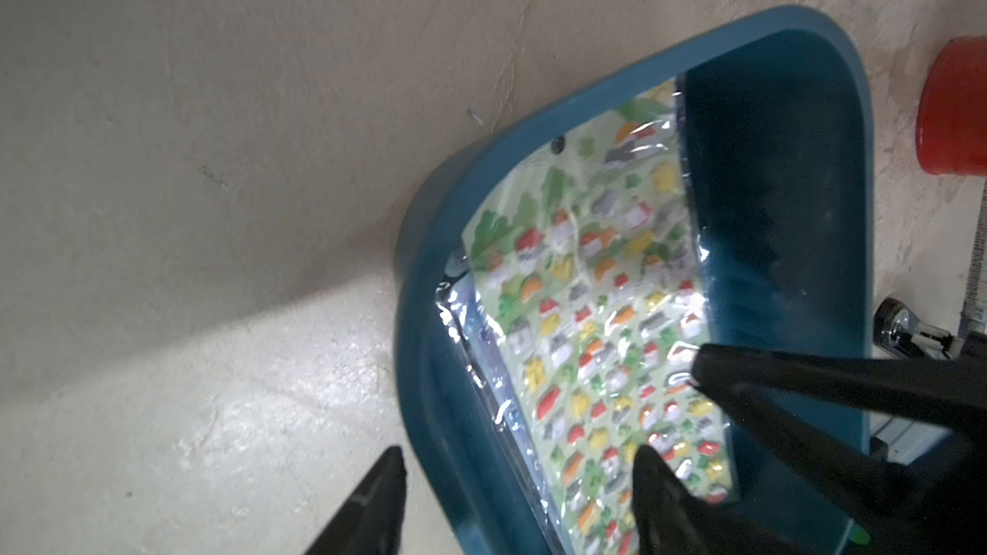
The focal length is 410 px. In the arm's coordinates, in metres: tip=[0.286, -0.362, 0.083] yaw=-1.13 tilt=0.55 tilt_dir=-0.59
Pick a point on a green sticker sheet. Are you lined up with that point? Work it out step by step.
Green sticker sheet: at (579, 237)
Spot straight below the gripper: (450, 357)
Offset right in the picture ≈ 0.053 m
Offset up in the picture ≈ 0.035 m
Picture right, in the arm's axes = (cos(yaw), sin(yaw)) = (cos(-1.13), sin(-1.13)) = (0.427, -0.904)
Picture up, in the arm's axes = (-sin(yaw), cos(yaw)) = (0.904, 0.427)
Move = offset right * picture right + offset up * picture up = 0.053 * (0.427, -0.904) + 0.035 * (0.904, 0.427) = (0.054, -0.033) m
New position = tip + move = (0.286, -0.362) + (0.054, -0.033) = (0.340, -0.395) m
Length of the move = sqrt(0.054^2 + (-0.033)^2) = 0.063 m
Lined up (within 0.02 m)? 0.063 >= 0.02, so no
